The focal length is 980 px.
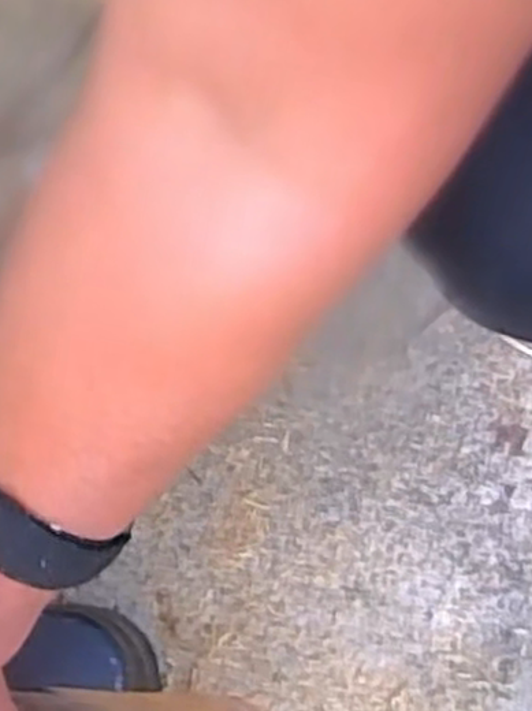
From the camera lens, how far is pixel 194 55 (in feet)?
0.687

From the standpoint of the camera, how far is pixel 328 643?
1.586 feet

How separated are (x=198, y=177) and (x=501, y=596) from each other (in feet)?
1.143

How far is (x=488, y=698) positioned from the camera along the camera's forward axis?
476 millimetres

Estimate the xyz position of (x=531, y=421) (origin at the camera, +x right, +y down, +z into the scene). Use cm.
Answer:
(14.1, 3.7, 53.9)

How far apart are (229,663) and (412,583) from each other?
0.101m

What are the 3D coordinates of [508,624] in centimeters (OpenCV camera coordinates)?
(12.0, 13.5, 49.4)

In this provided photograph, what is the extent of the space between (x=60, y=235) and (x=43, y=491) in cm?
7.3

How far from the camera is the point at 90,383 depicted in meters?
0.250

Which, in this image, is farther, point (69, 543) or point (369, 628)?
point (369, 628)

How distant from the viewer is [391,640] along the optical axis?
48.6 cm

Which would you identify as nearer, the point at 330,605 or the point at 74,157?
the point at 74,157

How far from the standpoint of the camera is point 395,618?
49.0 centimetres

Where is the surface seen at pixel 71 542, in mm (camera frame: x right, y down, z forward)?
(-57, 55, 282)

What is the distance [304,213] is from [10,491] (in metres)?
0.117

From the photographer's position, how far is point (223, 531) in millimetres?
508

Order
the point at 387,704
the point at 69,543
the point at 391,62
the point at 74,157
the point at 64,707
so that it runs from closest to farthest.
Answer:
the point at 391,62 < the point at 74,157 < the point at 69,543 < the point at 64,707 < the point at 387,704

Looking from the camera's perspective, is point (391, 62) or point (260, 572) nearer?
point (391, 62)

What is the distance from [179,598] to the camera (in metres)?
0.492

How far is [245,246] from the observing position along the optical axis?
0.737 ft

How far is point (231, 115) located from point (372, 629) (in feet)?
1.108

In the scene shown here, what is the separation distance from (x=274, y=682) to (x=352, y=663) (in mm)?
40

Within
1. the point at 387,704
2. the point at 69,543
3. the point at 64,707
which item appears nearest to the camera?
the point at 69,543
